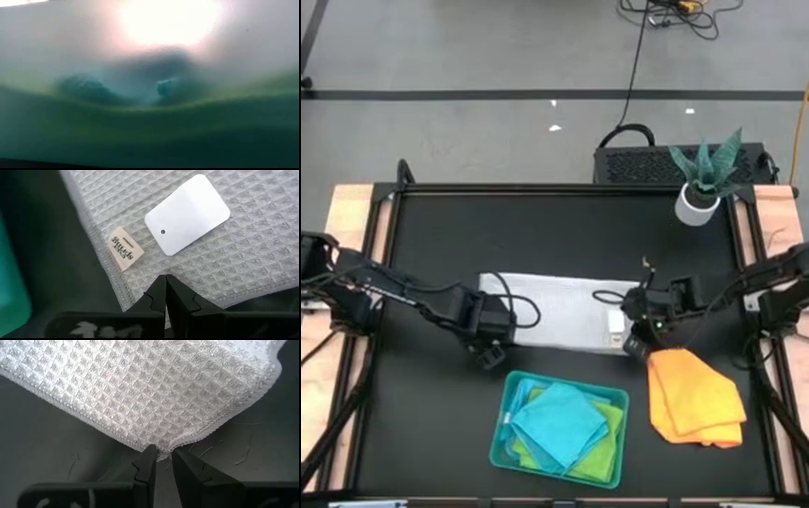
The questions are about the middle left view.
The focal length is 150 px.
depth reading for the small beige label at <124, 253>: 12cm
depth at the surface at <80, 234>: 14cm
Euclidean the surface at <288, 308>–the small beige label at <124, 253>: 12cm
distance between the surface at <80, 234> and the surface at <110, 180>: 6cm
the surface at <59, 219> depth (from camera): 14cm
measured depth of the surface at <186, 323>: 6cm
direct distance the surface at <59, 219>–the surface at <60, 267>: 5cm
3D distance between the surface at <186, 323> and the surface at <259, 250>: 7cm
